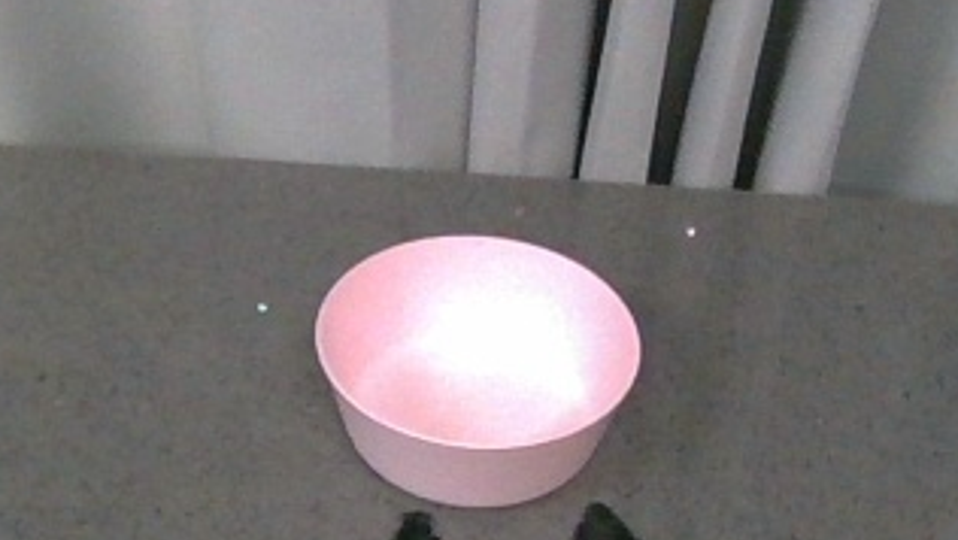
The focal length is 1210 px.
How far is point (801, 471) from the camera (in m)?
0.452
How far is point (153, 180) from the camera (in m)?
0.609
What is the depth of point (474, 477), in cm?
41.4
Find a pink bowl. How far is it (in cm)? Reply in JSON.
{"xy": [480, 359], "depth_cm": 49.4}
